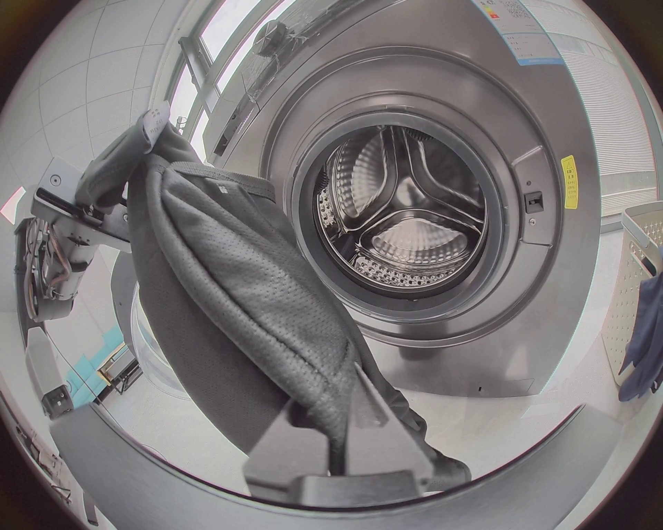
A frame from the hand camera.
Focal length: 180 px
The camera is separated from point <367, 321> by 36.1 cm.
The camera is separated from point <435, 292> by 29.9 cm.
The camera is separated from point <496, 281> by 18.4 cm.
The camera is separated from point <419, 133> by 15.9 cm.
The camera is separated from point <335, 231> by 62.2 cm.
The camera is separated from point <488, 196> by 14.6 cm.
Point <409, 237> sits 51.8 cm from the camera.
